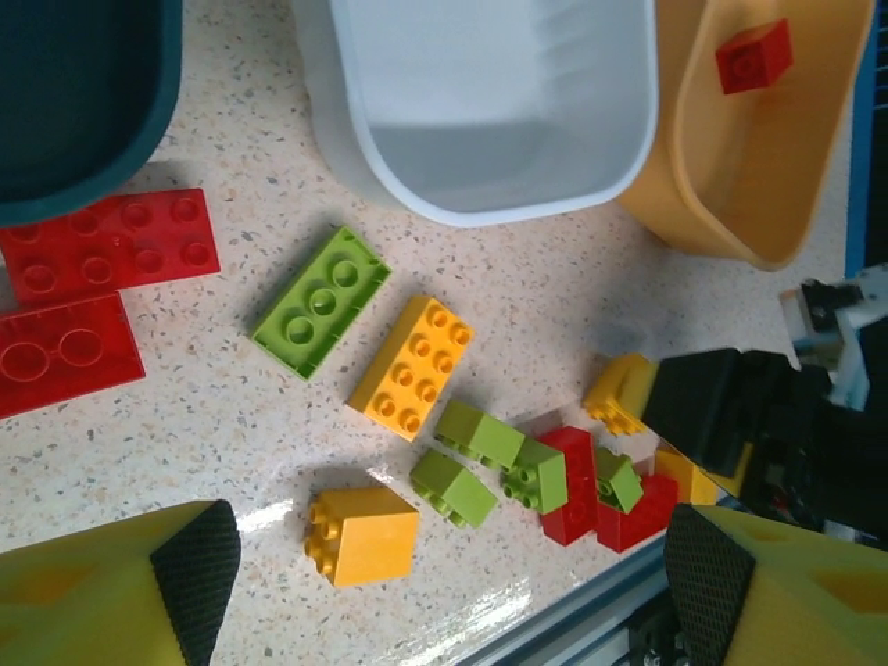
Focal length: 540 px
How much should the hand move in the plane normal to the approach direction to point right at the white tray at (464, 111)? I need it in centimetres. In the gripper frame, pointing the fingers straight at the white tray at (464, 111) calls for a shift of 0.5 cm to the right and 4.8 cm up.
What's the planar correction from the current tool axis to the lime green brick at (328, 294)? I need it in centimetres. Shift 5.5 cm to the left and 2.1 cm down.
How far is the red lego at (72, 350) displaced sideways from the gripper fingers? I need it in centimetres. Should be 12.7 cm to the left.
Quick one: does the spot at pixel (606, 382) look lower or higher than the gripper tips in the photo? The spot at pixel (606, 382) is higher in the photo.
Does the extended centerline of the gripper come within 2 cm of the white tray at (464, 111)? nope
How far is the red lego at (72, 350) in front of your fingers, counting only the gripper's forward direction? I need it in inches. Something like 3.4 in.
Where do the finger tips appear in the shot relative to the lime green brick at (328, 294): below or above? In the shot, the finger tips are below the lime green brick at (328, 294).
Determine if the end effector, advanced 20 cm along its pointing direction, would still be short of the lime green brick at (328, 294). nope
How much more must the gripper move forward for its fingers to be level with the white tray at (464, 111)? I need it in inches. Approximately 9.0 in.
